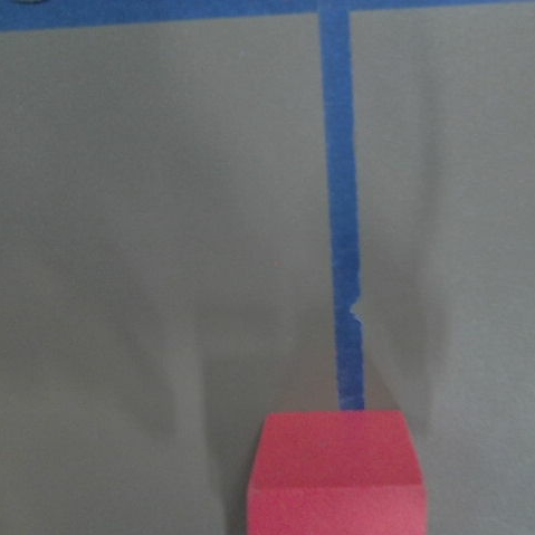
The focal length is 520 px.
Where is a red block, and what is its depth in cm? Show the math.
Location: (335, 474)
Edges: (252, 473), (420, 473)
Size in the image = 420 - 252 = 168 px
Physical size ≈ 5.0 cm
Distance = focal length * physical size / size in the image = 520 * 5.0 / 168 = 15.5 cm
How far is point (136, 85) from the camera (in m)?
0.172
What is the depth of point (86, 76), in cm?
17.1
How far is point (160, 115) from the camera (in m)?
0.174
